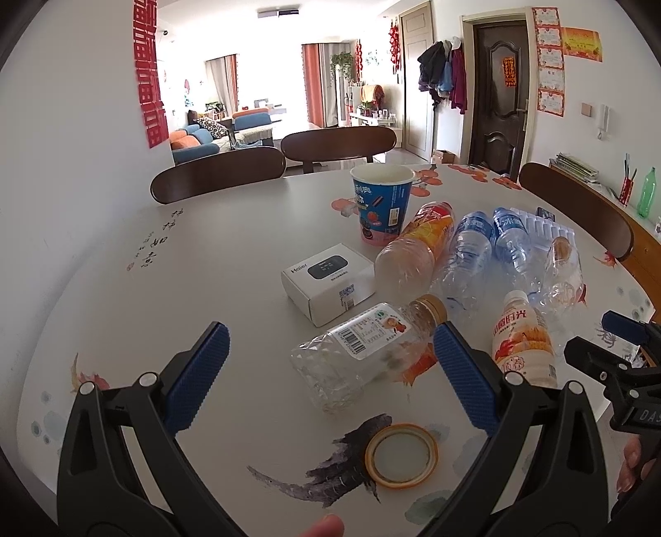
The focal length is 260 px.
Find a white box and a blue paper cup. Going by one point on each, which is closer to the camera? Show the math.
White box: pixel (326, 284), depth: about 28.6 cm
Blue paper cup: pixel (382, 187), depth: about 33.4 cm
Compare the depths: 28.6 < 33.4
Answer: white box
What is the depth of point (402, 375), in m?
0.232
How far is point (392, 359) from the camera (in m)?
0.240
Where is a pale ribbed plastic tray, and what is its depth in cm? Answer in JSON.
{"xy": [542, 230], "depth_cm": 38.1}
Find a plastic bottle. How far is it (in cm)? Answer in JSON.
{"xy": [382, 342], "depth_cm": 19.7}
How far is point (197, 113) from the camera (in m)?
3.615
